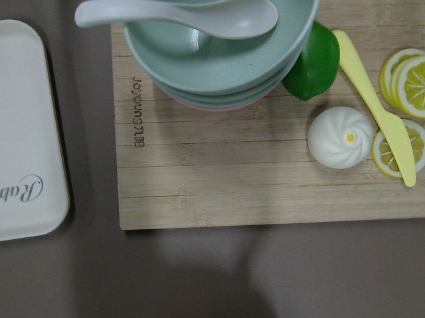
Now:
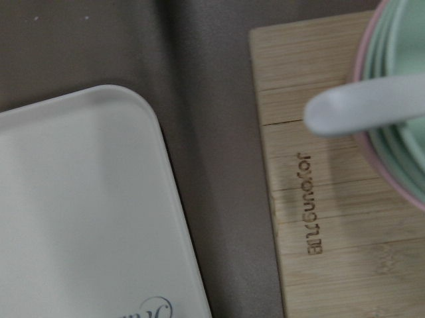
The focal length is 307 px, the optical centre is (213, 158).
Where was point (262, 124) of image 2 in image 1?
[112, 56]
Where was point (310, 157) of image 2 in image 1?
[141, 80]
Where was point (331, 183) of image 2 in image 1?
[153, 99]
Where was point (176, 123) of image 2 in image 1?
[60, 53]
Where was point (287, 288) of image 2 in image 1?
[119, 169]
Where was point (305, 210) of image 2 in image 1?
[134, 116]
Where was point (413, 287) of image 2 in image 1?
[203, 176]
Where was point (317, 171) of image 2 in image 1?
[144, 90]
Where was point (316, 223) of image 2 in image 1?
[141, 126]
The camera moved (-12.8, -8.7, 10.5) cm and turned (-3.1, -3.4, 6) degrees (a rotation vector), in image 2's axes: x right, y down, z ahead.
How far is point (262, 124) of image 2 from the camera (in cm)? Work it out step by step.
Same point in image 1: (112, 56)
Lens distortion: small
Corrected for the turn = (112, 56) rotated by (3.1, 3.4, -6) degrees = (119, 50)
Disparity in x = 119 - 262 = -143 px
Pixels from centre = 119 - 213 = -94 px
Depth = (focal length * move right - pixels from centre * move ahead) / disparity = (307 * (-12.8) - (-94) * 10.5) / (-143) = (-3929.6 - (-987)) / (-143) = -2942.6 / (-143) = 20.6 cm
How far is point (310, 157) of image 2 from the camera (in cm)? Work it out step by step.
Same point in image 1: (141, 80)
Lens distortion: small
Corrected for the turn = (141, 80) rotated by (3.1, 3.4, -6) degrees = (150, 70)
Disparity in x = 150 - 310 = -160 px
Pixels from centre = 150 - 213 = -63 px
Depth = (focal length * move right - pixels from centre * move ahead) / disparity = (307 * (-12.8) - (-63) * 10.5) / (-160) = (-3929.6 - (-661.5)) / (-160) = -3268.1 / (-160) = 20.4 cm
